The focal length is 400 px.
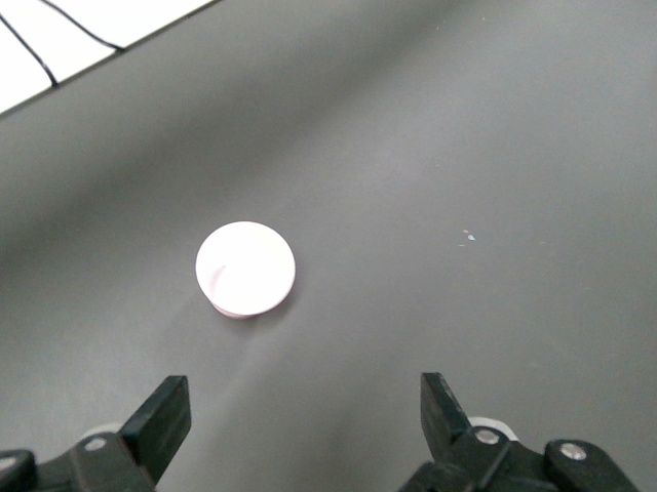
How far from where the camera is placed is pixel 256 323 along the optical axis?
1.252 feet

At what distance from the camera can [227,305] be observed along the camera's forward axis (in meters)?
0.309

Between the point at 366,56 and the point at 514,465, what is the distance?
1.799 ft

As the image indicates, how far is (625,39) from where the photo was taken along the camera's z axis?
76.5 centimetres

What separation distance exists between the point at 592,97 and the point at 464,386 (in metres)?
0.563

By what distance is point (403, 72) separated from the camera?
0.555 meters

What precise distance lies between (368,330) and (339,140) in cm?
22.9

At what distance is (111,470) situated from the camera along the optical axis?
90 millimetres

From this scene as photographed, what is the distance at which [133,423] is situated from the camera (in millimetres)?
117

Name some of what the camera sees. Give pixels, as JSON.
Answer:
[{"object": "cup", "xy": [245, 270]}]

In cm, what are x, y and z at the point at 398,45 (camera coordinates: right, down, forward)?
(9.6, -29.6, 57.1)

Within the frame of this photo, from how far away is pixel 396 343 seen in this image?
1.368 feet

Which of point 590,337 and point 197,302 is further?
point 590,337

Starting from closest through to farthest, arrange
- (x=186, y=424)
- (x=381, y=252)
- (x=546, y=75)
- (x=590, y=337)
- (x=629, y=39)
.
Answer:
1. (x=186, y=424)
2. (x=381, y=252)
3. (x=590, y=337)
4. (x=546, y=75)
5. (x=629, y=39)

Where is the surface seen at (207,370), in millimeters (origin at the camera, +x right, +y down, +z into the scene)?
(-111, 108, 355)

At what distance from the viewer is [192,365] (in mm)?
353

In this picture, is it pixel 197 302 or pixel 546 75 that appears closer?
pixel 197 302

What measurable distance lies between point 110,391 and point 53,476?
0.262m
